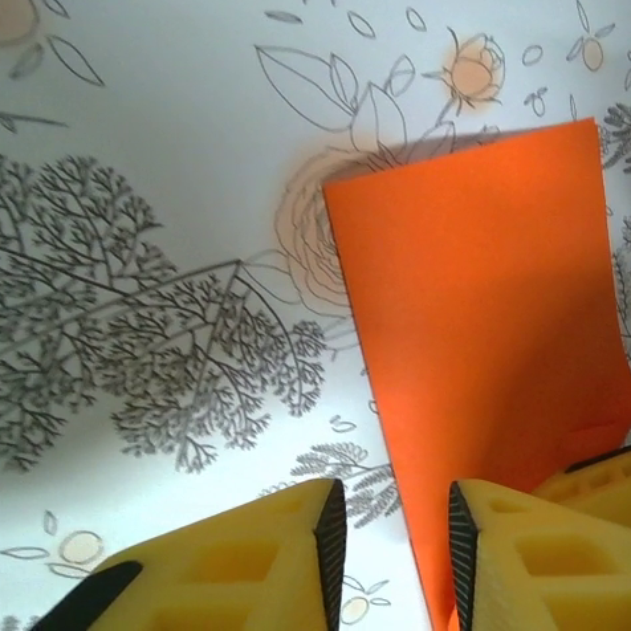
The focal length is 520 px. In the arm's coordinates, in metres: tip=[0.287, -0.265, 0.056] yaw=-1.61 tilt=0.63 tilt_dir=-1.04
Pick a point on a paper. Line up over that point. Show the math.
Paper: at (489, 338)
Going straight down, the gripper lands at: (311, 434)
Gap right in the picture ≈ 0.055 m
Gap up in the picture ≈ 0.019 m
Picture right, in the arm's axes = (cos(yaw), sin(yaw)) = (cos(-1.61), sin(-1.61)) = (-0.039, -0.999)
Picture up, in the arm's axes = (-sin(yaw), cos(yaw)) = (0.999, -0.039)
Move = gap right · picture right + gap up · picture up = 0.055 · (-0.039, -0.999) + 0.019 · (0.999, -0.039) = (0.017, -0.056) m
New position = tip + move = (0.287, -0.265) + (0.017, -0.056) = (0.304, -0.321) m
Length of the move = √(0.017² + (-0.056)²) = 0.059 m
Lined up already (within 0.02 m)? 0.059 ≥ 0.02, so no
